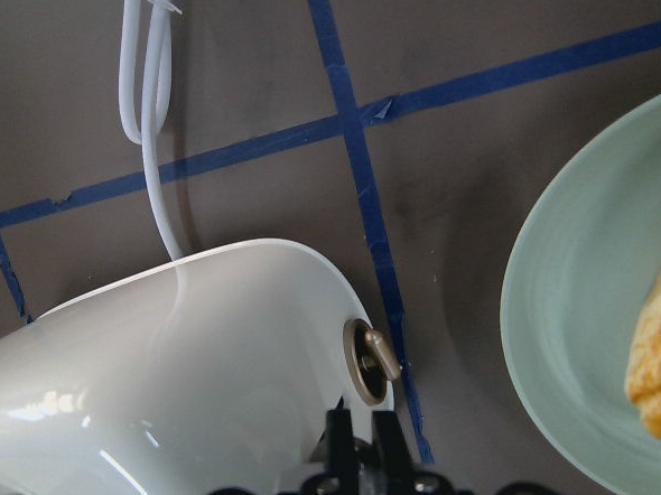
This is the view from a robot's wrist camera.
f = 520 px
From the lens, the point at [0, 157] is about 0.31 metres away.
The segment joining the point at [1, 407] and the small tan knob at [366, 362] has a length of 0.14 metres.
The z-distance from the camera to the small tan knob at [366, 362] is 0.23 metres.
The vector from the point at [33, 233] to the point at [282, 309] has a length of 0.21 metres.
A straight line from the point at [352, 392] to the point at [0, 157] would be 0.26 metres long.
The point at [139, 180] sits 0.29 metres from the camera.
